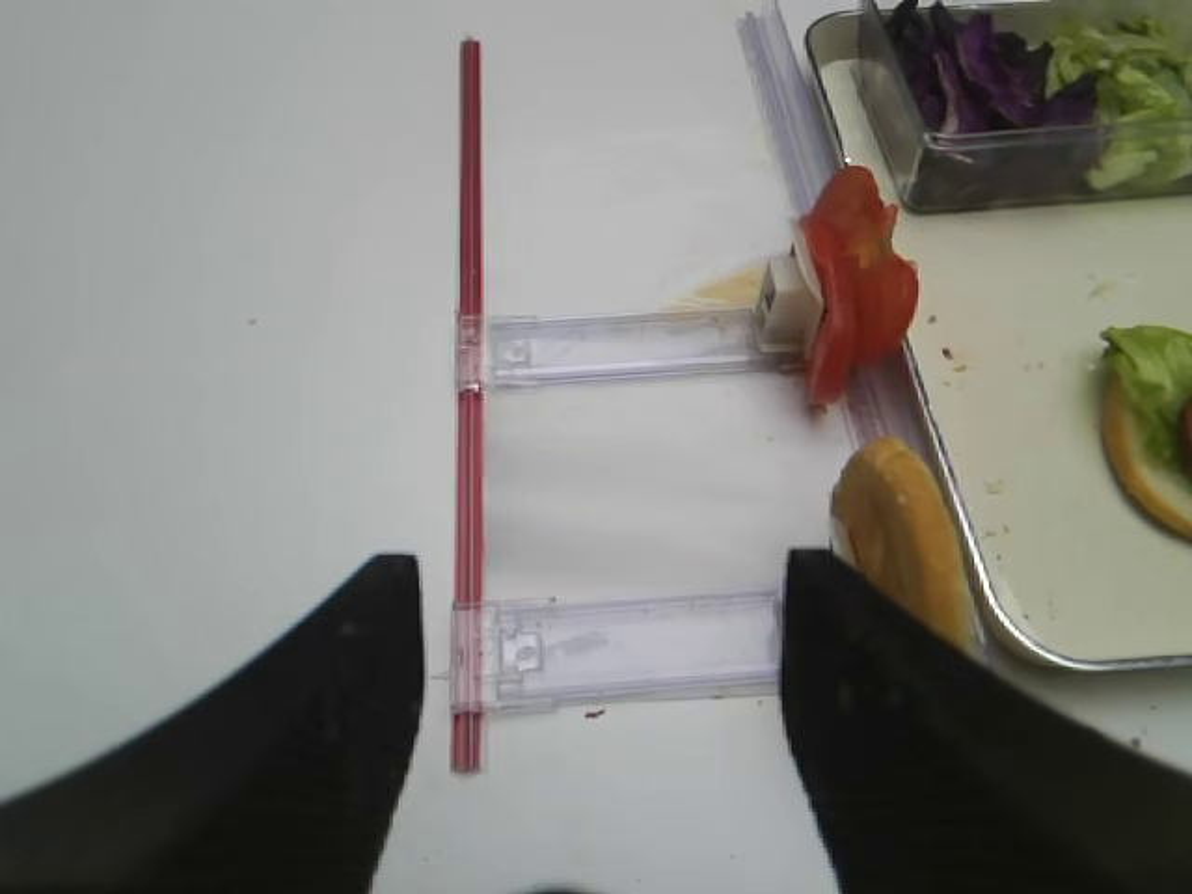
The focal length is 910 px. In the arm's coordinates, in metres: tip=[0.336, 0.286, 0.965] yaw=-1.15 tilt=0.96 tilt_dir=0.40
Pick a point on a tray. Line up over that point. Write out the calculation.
Tray: pixel (1077, 582)
Spot straight below the gripper: (578, 816)
Error right in the picture: about 0.151 m
Error up in the picture: about 0.065 m
Picture right, in the arm's axes = (cos(yaw), sin(yaw)) = (cos(-1.15), sin(-1.15)) = (0.408, -0.913)
Picture up, in the arm's axes = (-sin(yaw), cos(yaw)) = (0.913, 0.408)
Move = error right * picture right + error up * picture up = 0.151 * (0.408, -0.913) + 0.065 * (0.913, 0.408) = (0.121, -0.111) m
New position = tip + move = (0.336, 0.286) + (0.121, -0.111) = (0.457, 0.175) m
Length of the move = sqrt(0.121^2 + (-0.111)^2) = 0.164 m
Already lined up (within 0.02 m)? 0.164 >= 0.02, so no
